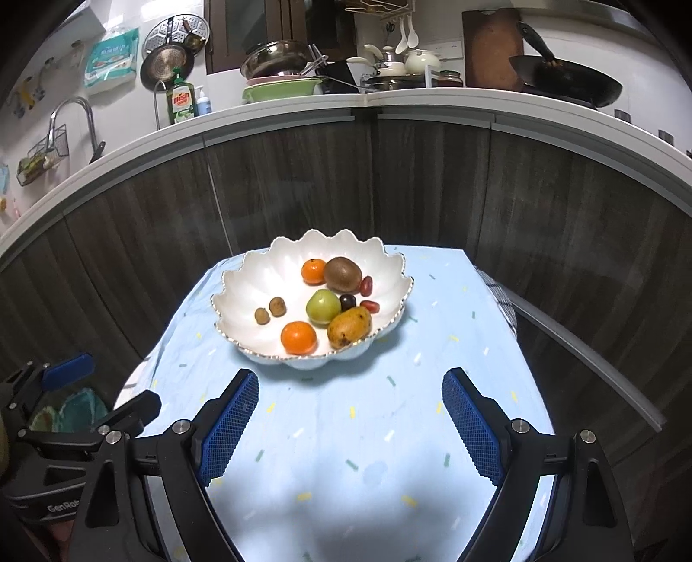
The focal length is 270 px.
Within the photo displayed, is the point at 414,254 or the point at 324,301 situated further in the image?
the point at 414,254

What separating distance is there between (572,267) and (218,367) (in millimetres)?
578

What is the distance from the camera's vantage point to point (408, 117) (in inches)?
19.96

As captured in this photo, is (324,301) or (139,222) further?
(139,222)

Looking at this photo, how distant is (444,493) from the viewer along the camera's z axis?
18.8cm

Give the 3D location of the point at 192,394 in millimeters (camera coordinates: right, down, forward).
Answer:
(-206, 127, 291)

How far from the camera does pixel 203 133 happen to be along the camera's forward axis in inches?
17.27

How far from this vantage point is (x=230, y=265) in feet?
1.744

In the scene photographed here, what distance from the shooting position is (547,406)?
0.453 meters

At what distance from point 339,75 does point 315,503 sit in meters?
1.311

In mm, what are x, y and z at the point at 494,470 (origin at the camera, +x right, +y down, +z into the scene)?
(45, 54, 61)

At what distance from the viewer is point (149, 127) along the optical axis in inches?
24.29

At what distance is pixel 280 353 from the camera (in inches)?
13.06

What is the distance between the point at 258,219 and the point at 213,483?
1.921 ft

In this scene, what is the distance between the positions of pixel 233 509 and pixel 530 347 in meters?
0.586

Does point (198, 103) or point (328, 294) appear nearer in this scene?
point (328, 294)

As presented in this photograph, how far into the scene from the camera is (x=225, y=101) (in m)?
0.758
